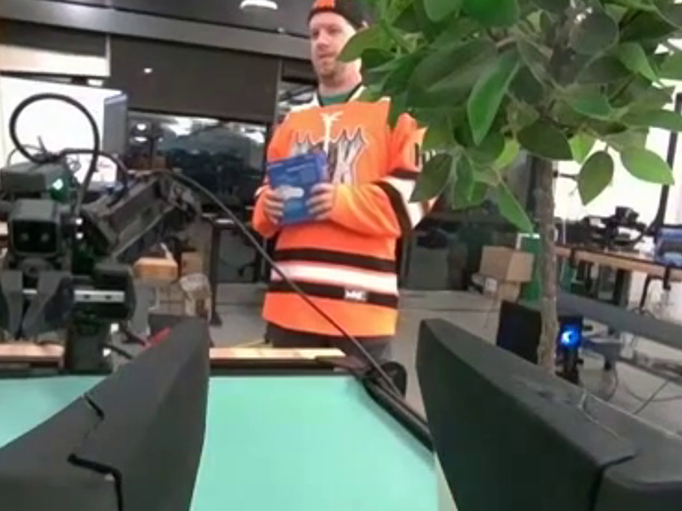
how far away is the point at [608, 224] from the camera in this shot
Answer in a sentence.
The depth is 373 cm.
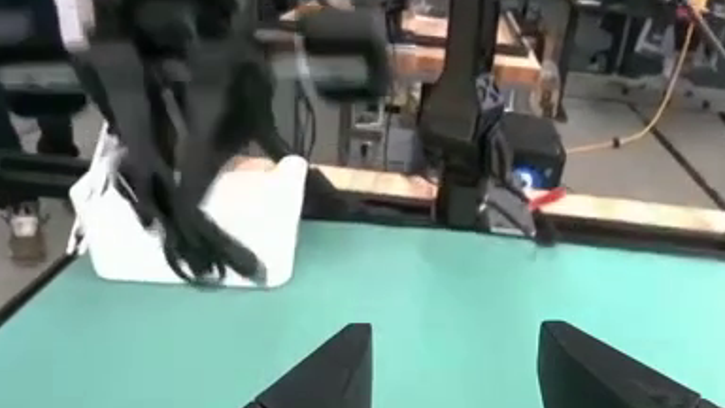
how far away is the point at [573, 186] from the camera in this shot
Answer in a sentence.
The depth is 291 cm.
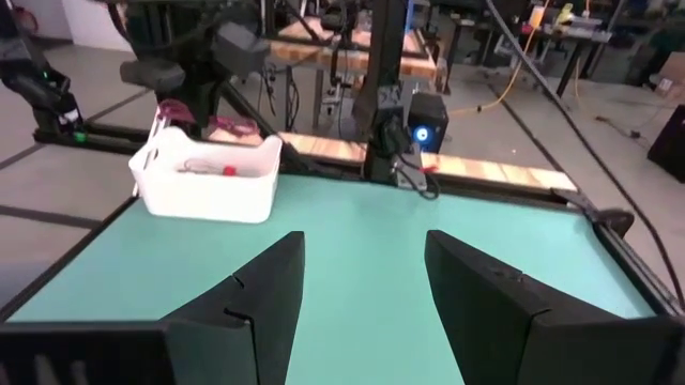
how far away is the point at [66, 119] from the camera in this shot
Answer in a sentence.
The depth is 62 cm.
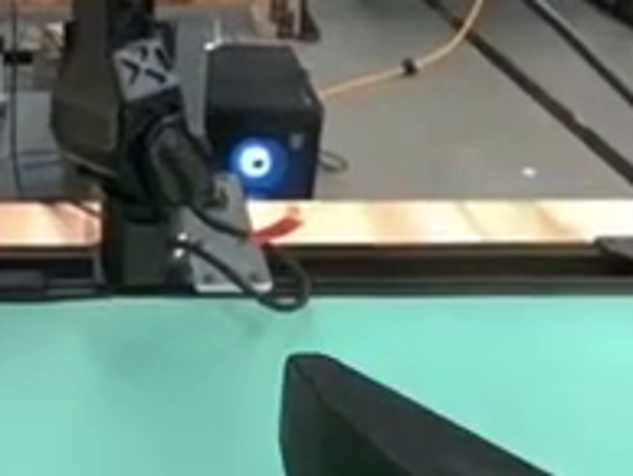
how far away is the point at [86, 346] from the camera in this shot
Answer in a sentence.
The depth is 64 cm.
